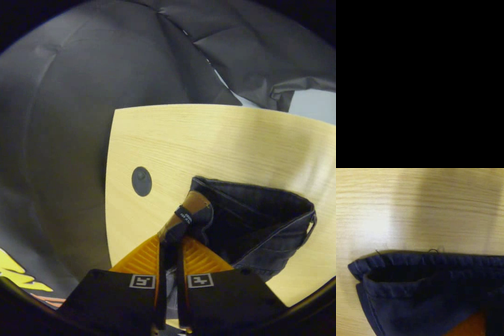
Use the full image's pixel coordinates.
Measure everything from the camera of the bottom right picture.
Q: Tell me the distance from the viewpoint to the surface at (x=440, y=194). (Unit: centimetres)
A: 13.5 cm
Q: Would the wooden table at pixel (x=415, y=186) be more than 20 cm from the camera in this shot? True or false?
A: False
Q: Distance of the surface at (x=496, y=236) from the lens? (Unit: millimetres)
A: 146 mm
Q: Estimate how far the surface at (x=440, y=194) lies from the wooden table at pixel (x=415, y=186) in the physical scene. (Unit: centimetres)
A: 2.7 cm
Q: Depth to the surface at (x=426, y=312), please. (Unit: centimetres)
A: 14.3 cm
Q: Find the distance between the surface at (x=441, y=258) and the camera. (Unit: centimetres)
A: 13.9 cm
